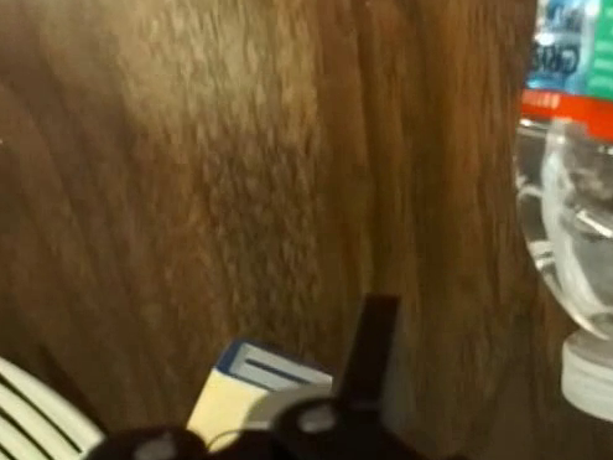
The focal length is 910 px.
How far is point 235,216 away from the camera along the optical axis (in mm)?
218

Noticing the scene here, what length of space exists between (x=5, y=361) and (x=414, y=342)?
0.09m

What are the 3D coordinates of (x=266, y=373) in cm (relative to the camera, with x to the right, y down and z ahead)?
(-0.8, 3.2, 20.6)

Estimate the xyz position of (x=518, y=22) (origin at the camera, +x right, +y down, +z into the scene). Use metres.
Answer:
(0.049, -0.048, 0.205)

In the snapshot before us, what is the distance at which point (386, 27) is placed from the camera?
0.21 m

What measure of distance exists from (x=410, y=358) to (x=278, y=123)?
0.07 metres

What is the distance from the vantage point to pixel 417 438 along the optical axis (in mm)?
226

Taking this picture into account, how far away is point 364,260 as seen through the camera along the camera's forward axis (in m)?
0.22

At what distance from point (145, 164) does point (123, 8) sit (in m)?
0.04

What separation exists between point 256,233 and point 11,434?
72 mm

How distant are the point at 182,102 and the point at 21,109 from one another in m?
0.03

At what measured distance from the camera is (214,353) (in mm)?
224

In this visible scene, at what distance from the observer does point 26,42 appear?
212mm

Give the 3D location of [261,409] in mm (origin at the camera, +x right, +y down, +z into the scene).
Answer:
(-8, 37, 191)

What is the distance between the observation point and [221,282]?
22.1cm

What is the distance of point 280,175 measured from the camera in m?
0.21

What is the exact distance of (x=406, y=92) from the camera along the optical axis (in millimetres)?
210

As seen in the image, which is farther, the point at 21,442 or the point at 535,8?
the point at 21,442

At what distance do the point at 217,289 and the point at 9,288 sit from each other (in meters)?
0.05
